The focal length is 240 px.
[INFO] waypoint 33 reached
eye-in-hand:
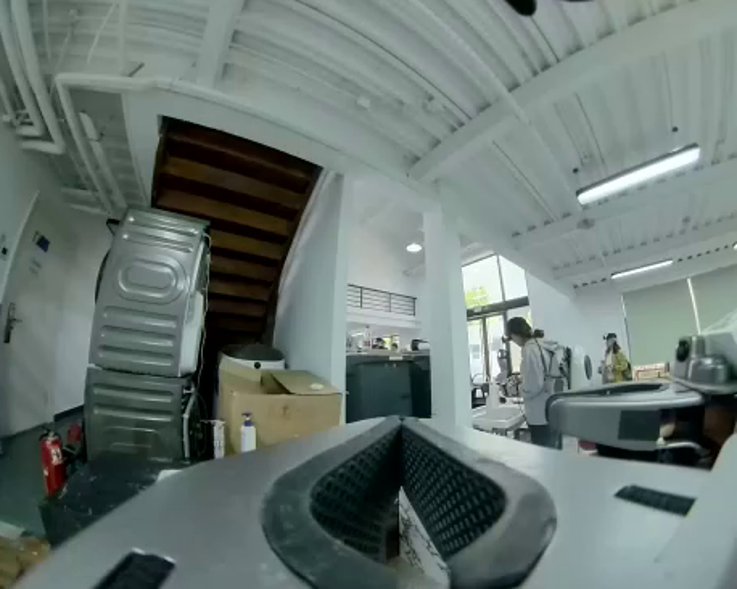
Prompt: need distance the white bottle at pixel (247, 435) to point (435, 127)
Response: ~2.18 meters

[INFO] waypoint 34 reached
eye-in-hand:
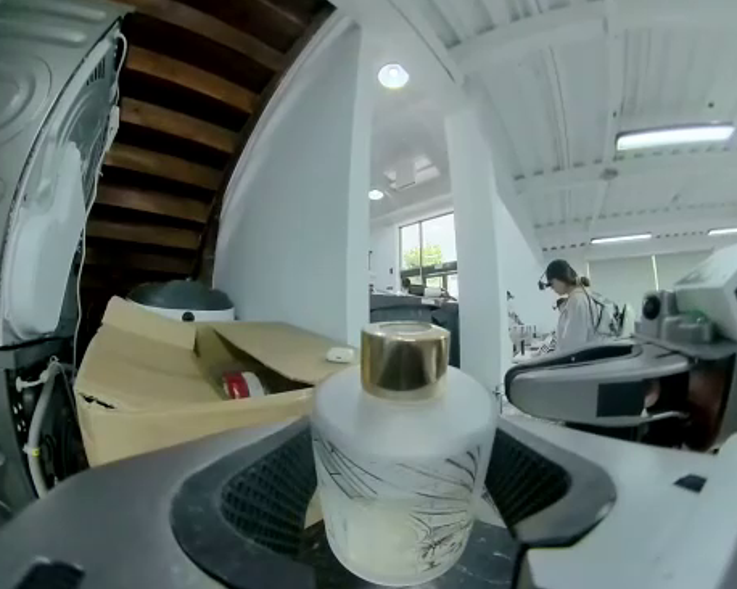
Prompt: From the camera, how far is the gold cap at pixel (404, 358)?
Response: ~0.08 meters

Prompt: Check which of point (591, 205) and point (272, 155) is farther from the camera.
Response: point (591, 205)

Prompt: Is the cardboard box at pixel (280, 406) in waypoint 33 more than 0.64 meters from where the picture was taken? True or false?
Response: true

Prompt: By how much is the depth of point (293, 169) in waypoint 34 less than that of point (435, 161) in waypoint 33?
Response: 0.68 meters

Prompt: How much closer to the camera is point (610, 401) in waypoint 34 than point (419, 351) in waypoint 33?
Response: 2.04 meters

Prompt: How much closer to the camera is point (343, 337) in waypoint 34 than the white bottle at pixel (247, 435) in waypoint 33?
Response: 0.14 meters

